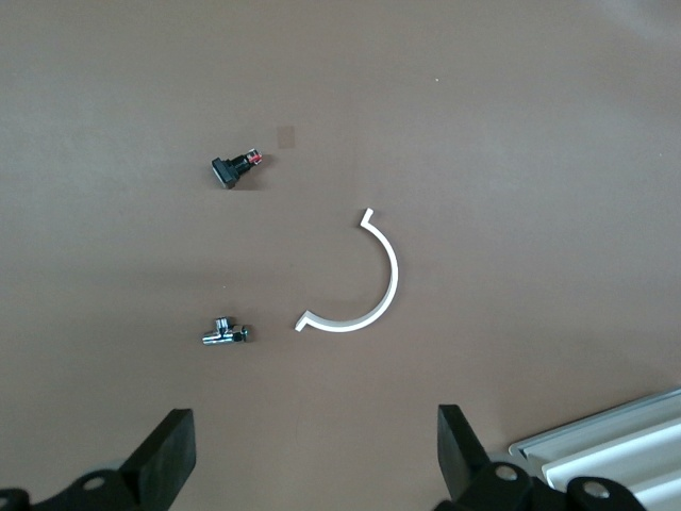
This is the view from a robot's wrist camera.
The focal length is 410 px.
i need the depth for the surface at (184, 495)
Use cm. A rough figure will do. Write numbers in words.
Sixty-two centimetres.
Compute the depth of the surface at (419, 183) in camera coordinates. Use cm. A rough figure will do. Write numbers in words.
Fifty-six centimetres.
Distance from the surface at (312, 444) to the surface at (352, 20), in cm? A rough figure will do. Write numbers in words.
Fifty-nine centimetres.
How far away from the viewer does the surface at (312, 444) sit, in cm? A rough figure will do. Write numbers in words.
Sixty-one centimetres.
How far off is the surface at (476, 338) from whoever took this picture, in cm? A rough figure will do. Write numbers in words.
Fifty-nine centimetres.
